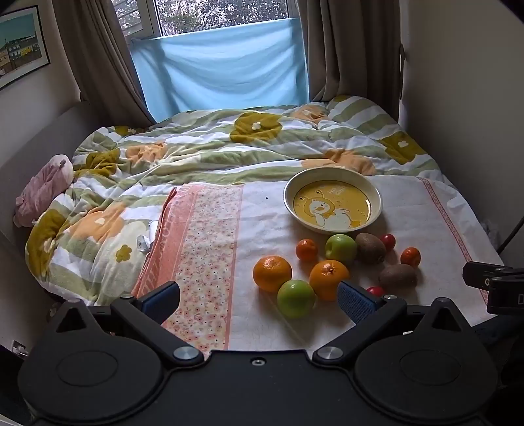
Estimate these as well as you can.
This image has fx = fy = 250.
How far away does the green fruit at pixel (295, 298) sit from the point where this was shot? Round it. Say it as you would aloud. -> thirty-two centimetres
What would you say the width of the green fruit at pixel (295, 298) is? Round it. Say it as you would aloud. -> five centimetres
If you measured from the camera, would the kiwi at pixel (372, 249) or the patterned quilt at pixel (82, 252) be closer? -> the kiwi
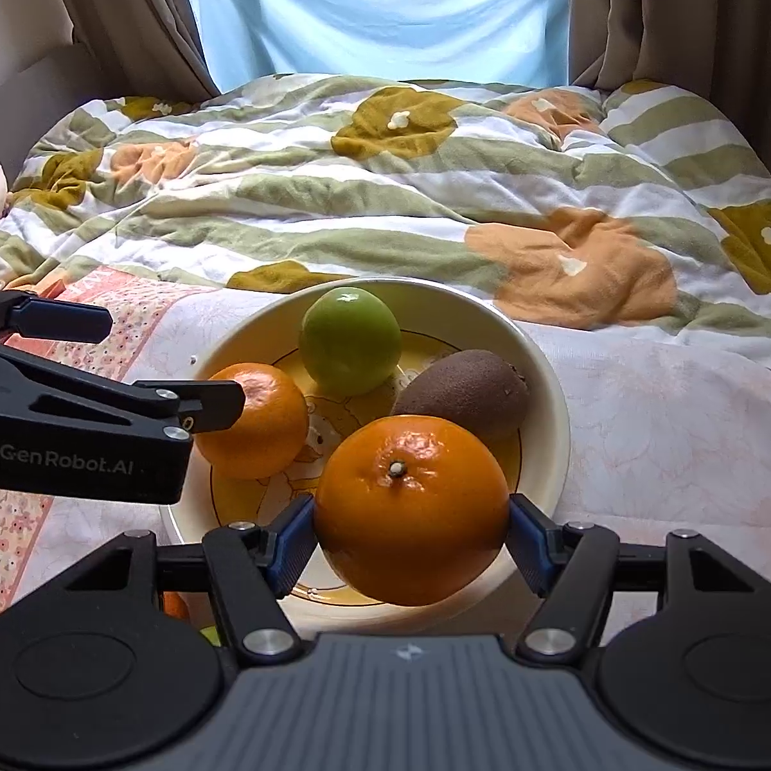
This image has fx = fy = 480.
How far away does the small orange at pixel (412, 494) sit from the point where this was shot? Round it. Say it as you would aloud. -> twelve centimetres
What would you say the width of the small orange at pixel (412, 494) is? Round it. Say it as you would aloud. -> five centimetres
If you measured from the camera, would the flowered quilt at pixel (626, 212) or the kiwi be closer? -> the kiwi
